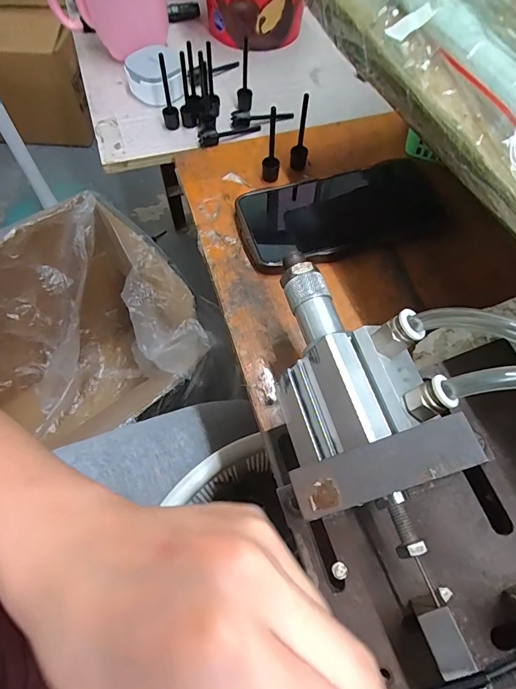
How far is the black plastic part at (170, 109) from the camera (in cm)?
36.2
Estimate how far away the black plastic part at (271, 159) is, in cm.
32.9
